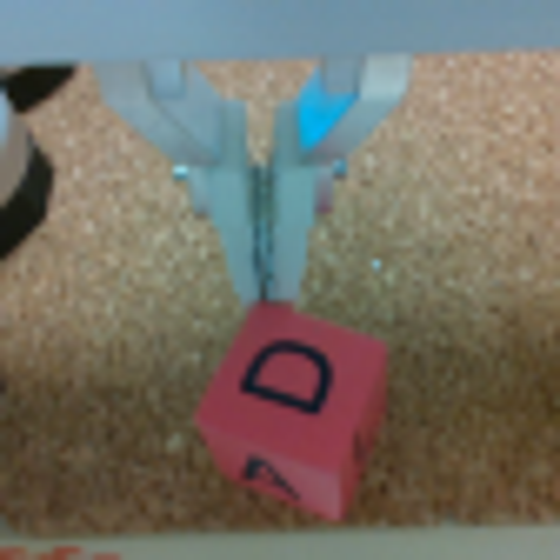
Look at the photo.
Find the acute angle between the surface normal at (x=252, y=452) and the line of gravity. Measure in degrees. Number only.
89
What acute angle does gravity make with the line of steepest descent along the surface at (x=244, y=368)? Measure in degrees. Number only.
78
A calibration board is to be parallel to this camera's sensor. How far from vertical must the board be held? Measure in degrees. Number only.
55
